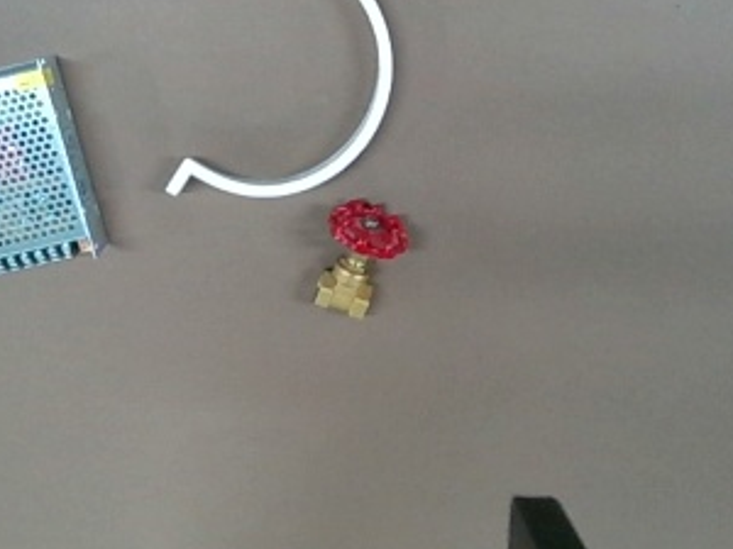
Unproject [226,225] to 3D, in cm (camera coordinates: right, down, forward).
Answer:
(-9.3, -3.3, 62.0)

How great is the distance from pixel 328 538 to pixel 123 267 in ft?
0.801

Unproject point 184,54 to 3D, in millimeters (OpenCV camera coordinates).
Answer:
(-115, -140, 585)

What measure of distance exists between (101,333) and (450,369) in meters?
0.239

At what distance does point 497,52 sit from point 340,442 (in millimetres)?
286

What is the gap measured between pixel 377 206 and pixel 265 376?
14.2 cm

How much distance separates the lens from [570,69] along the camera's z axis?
600mm

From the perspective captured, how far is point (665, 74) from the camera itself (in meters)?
0.604

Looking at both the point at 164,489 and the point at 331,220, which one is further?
the point at 164,489

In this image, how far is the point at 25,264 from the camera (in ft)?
1.947

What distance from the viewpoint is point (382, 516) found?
0.690m

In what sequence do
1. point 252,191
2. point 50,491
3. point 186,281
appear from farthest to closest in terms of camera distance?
point 50,491 > point 186,281 > point 252,191

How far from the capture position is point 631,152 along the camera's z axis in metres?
0.619

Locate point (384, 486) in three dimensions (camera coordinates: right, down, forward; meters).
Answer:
(0.012, 0.148, 0.683)

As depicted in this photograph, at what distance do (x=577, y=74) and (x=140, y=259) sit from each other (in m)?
0.308

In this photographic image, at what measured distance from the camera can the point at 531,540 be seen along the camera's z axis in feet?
0.468

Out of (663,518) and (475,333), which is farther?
(663,518)

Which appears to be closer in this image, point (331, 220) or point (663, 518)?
point (331, 220)

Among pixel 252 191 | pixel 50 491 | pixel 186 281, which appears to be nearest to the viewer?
pixel 252 191

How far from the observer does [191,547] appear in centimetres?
69.1

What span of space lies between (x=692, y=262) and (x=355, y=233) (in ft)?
0.749

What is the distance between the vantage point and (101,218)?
614mm

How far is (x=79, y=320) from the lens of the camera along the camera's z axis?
635 millimetres
